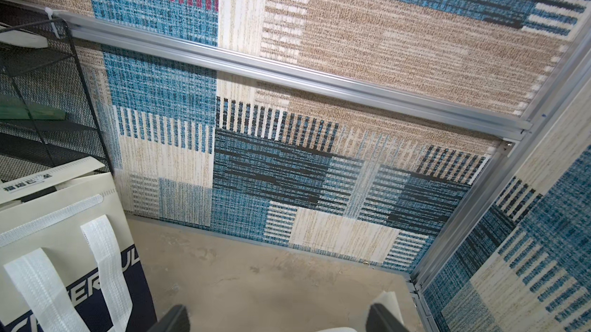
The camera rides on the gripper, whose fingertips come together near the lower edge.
left or right of the gripper, the white strap handle at [32, 272]?
Options: left | right

left

What is the projected distance from the fingertips to the white strap handle at [32, 272] along the approach direction?
Options: 9 cm | 6 cm

9 cm

